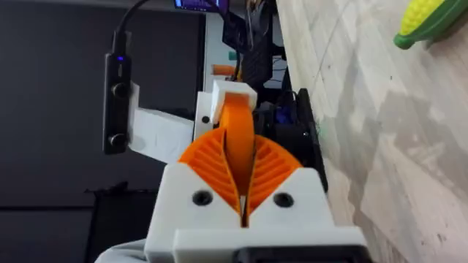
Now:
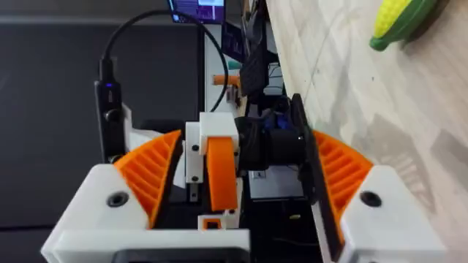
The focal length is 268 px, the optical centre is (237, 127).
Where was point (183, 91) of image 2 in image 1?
[182, 80]
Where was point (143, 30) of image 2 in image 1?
[144, 15]
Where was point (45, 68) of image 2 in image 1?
[41, 48]
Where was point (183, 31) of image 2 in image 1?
[185, 19]
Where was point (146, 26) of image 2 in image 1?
[147, 11]
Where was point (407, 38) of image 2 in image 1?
[435, 37]
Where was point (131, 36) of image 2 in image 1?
[131, 20]
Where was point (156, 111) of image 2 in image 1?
[153, 98]
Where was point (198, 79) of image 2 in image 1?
[197, 69]
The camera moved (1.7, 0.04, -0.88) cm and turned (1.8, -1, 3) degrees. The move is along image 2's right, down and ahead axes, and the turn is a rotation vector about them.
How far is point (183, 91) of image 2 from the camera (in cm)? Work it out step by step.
In image 1: (182, 80)
Lens distortion: small
Corrected for the turn = (182, 80) rotated by (-1.8, 1, -3) degrees = (185, 92)
Disparity in x = 185 − 183 = 2 px, too small to triangulate
Estimated depth ≈ 277.4 cm
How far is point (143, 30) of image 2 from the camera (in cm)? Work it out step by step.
In image 1: (144, 15)
Lens distortion: small
Corrected for the turn = (144, 15) rotated by (-1.8, 1, -3) degrees = (145, 30)
Disparity in x = 145 − 143 = 2 px, too small to triangulate
Estimated depth ≈ 291.1 cm
